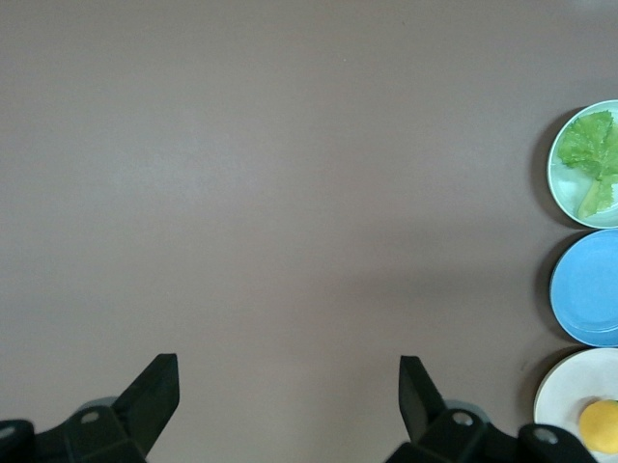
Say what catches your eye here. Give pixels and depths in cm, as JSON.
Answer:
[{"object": "lettuce", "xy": [594, 155], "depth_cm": 58.5}]

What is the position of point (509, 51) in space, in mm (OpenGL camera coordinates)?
(310, 290, -583)

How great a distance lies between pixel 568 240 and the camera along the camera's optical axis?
0.62 meters

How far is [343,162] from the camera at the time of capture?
60.1 centimetres

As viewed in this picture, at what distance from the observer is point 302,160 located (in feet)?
1.97

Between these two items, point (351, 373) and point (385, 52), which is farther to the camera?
point (351, 373)

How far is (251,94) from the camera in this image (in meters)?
0.59

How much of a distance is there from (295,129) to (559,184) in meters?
0.43

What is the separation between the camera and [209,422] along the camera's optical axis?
65.2cm

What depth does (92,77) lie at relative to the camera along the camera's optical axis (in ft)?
1.92

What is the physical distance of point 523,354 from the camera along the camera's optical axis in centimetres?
64.1

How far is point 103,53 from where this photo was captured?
1.903 feet

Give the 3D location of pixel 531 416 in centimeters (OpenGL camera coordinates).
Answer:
(38.8, -31.9, -65.5)

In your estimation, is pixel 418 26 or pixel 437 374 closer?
pixel 418 26

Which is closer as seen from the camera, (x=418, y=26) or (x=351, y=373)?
(x=418, y=26)

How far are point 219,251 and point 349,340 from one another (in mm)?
265

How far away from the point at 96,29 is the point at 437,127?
0.56 metres

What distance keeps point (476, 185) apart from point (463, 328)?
24.2cm
